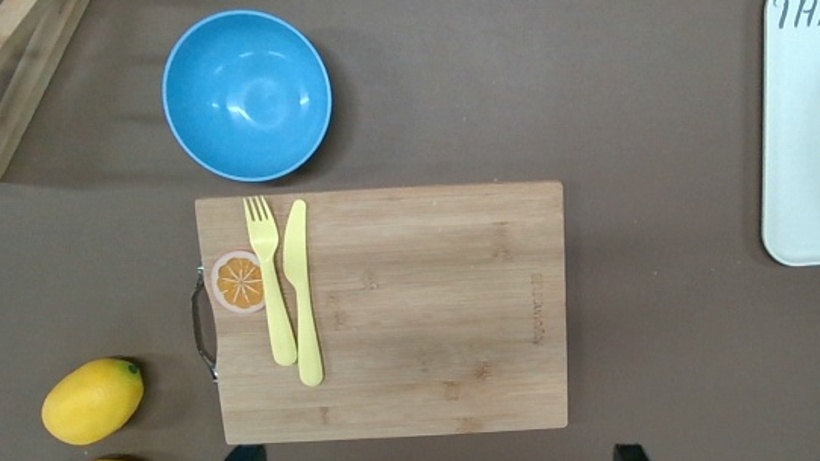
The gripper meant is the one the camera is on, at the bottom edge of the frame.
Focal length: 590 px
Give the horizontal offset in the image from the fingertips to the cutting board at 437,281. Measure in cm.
2.7 cm to the left
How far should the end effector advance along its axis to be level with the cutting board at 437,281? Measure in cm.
37.3 cm
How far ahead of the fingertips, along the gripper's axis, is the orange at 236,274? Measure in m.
0.364 m
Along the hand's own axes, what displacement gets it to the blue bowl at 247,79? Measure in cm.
18.8 cm to the left, then 16.7 cm up, then 35.0 cm forward
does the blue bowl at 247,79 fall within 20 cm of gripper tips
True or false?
false
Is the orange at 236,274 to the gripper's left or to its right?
left
